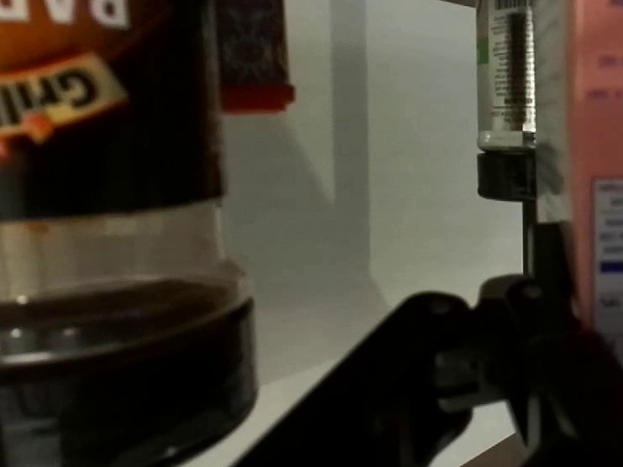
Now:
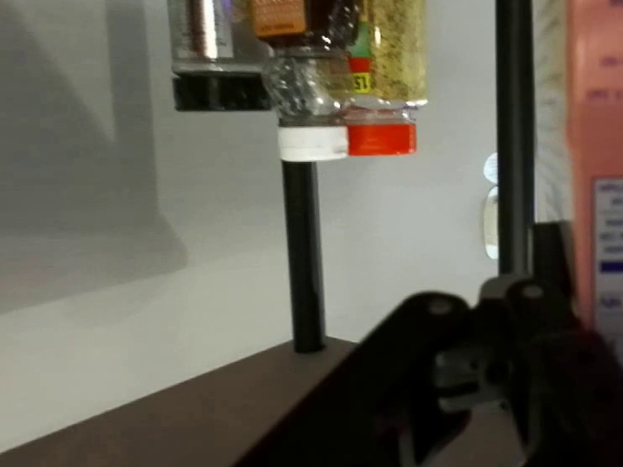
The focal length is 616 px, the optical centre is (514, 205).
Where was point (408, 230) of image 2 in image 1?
hidden
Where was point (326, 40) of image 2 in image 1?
out of view
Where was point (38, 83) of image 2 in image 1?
[267, 140]
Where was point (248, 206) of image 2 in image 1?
[450, 264]
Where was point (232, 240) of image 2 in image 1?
hidden
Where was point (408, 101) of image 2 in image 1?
out of view
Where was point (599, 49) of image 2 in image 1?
moved
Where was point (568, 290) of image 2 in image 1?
on the gripper
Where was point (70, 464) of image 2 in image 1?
out of view
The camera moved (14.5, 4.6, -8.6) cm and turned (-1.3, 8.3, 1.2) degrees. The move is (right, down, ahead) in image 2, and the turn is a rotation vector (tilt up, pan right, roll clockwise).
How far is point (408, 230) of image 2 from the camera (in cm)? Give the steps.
In image 1: hidden, so can't triangulate
Depth ~ 91.8 cm
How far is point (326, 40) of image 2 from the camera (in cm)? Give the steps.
In image 1: out of view, so can't triangulate
Depth ~ 35.2 cm
